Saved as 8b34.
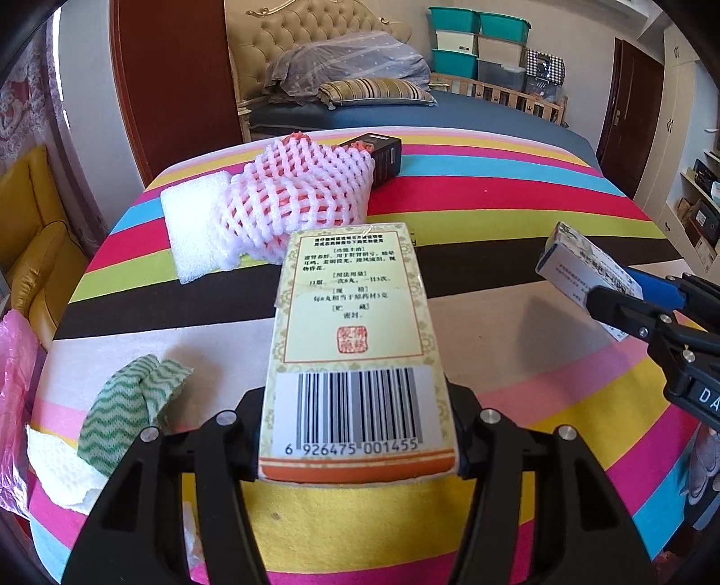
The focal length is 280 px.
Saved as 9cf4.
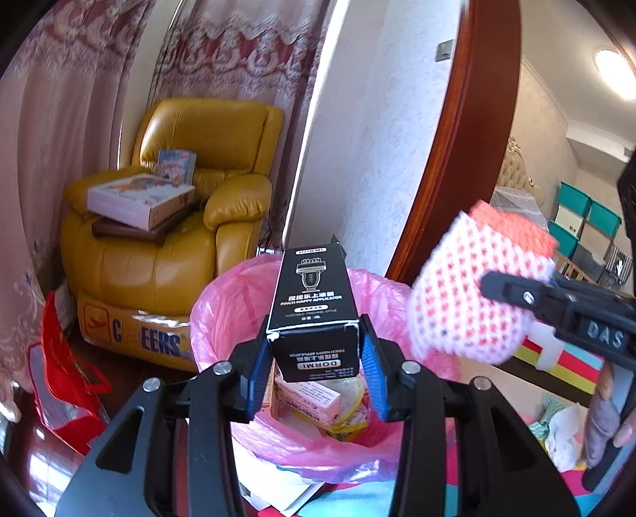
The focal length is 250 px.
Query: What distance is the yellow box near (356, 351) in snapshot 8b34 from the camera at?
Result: 75 mm
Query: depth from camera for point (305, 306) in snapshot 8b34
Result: 85 mm
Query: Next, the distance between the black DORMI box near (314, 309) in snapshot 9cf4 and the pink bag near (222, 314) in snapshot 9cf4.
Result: 126 mm
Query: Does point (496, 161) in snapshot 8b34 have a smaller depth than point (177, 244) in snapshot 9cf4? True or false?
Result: true
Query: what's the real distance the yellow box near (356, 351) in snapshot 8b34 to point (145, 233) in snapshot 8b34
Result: 269 mm
